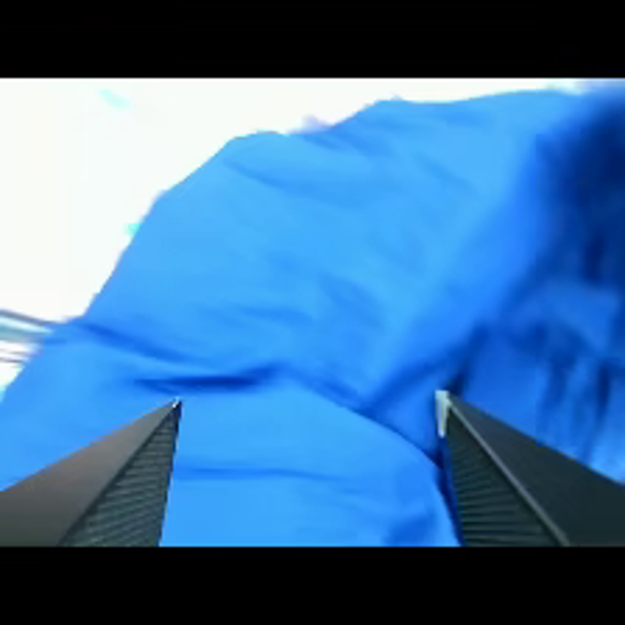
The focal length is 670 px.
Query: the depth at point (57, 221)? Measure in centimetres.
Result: 42.3
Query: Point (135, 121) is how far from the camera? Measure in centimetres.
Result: 44.6
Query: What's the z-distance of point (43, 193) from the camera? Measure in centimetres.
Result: 42.2
